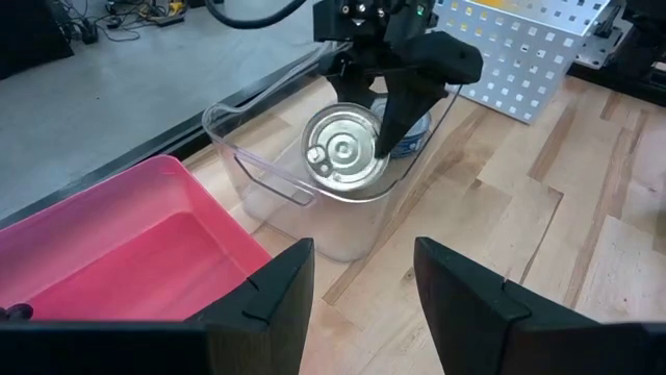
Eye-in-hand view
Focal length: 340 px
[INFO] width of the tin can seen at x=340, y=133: 7.1 cm
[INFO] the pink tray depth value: 30.8 cm
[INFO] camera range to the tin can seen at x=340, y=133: 32.5 cm
